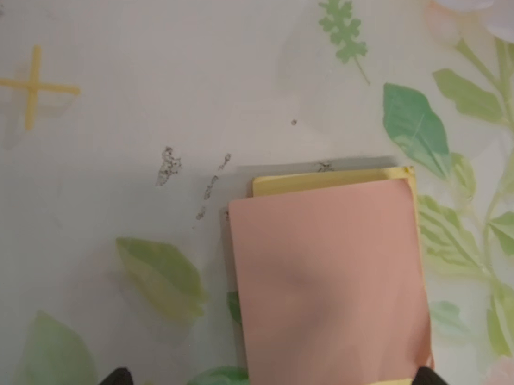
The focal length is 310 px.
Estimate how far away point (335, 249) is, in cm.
12.4
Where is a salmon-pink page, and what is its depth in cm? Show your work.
Pixel: (330, 280)
Edge pixels: (241, 307), (423, 282)
Apparent size = sqrt((423 - 241)**2 + (307 - 282)**2) = 184 px
Actual size ~ 7.5 cm
Depth = focal length * actual size / apparent size = 310 * 7.5 / 184 = 12.6 cm
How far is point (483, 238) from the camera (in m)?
0.166
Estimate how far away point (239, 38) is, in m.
0.145
